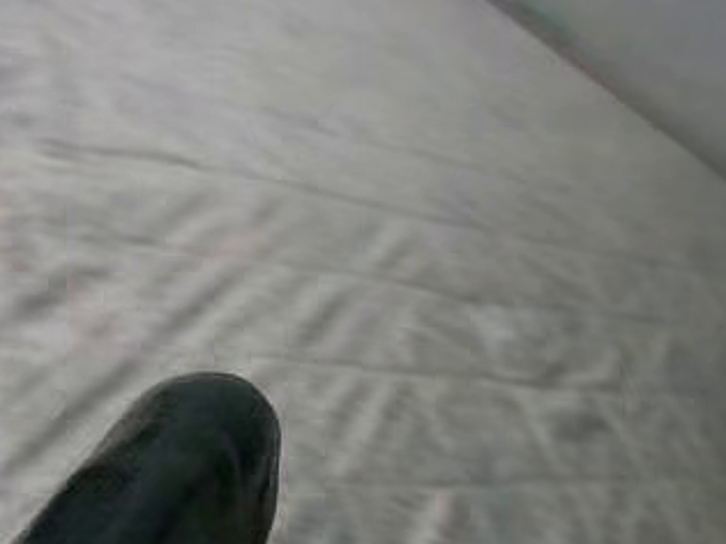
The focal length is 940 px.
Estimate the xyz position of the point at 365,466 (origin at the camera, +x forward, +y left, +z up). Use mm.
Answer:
(603, -2, -126)

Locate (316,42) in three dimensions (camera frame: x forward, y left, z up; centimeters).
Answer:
(100.1, 4.2, 23.1)

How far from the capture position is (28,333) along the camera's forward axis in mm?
570

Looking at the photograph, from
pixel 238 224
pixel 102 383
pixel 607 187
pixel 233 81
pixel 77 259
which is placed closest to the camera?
pixel 102 383

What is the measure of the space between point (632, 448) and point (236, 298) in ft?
1.127

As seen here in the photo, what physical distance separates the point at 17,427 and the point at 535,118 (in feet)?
2.544

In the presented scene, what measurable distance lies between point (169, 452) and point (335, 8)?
1.044 m

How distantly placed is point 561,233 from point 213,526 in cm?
89.8

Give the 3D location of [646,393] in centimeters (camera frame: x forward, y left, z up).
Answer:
(81.2, -25.6, -10.8)

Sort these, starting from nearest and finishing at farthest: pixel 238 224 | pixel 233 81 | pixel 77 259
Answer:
pixel 77 259
pixel 238 224
pixel 233 81

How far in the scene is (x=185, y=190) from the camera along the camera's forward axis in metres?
0.729

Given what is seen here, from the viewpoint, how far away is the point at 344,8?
3.583 feet

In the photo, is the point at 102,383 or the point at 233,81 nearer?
the point at 102,383

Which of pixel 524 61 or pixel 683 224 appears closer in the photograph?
pixel 683 224

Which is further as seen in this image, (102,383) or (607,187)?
(607,187)

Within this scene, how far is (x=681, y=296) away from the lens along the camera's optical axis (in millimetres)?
979

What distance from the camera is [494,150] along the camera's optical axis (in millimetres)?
1017

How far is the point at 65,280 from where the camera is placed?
0.612m

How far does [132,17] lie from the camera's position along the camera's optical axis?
0.875m

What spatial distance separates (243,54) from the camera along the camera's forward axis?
91.6 cm

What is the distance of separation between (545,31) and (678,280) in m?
0.504

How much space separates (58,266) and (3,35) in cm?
24.3

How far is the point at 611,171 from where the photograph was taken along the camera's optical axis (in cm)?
112.9
